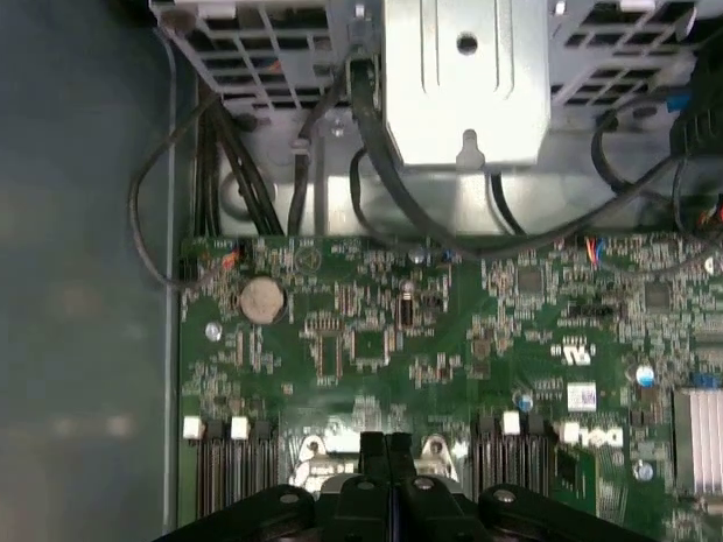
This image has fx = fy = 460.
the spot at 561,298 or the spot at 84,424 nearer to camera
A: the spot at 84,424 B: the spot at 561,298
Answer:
A
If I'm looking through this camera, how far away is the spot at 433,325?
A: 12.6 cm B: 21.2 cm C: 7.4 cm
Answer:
B
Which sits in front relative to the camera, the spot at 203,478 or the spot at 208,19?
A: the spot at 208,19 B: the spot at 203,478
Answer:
A
